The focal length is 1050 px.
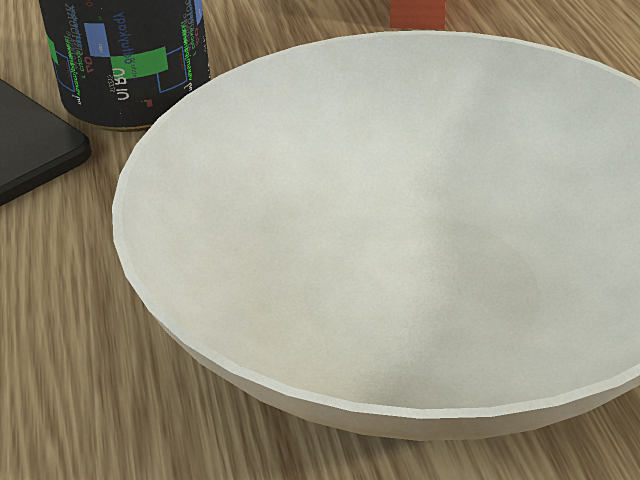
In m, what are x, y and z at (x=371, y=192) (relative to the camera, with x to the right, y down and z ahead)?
(0.019, -0.018, 0.399)

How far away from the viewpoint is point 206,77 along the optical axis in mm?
457

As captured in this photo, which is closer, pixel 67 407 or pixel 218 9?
pixel 67 407

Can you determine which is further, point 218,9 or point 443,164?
point 218,9

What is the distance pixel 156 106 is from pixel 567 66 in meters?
0.167

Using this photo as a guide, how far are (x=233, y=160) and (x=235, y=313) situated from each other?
0.221ft

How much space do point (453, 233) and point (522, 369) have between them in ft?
0.231

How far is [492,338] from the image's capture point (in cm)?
34.0

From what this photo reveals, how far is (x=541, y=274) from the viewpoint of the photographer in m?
0.362

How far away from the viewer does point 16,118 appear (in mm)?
444

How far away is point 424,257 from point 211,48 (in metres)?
0.184

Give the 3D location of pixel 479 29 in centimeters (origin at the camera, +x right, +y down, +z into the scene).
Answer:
(7.7, -10.1, 50.6)

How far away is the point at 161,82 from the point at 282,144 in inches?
2.74

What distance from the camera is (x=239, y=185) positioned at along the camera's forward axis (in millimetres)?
382

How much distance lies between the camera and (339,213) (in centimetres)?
39.1

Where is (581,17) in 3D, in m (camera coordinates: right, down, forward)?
(0.127, -0.108, 0.511)

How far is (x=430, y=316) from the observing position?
1.143ft

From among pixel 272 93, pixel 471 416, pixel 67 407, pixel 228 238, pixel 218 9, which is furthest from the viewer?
pixel 218 9

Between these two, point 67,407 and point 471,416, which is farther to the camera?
point 67,407

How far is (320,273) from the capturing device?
367 mm

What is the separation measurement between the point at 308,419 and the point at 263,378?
2.0 centimetres

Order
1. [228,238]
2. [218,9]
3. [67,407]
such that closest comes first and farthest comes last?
1. [67,407]
2. [228,238]
3. [218,9]

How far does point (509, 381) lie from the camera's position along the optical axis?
0.323m
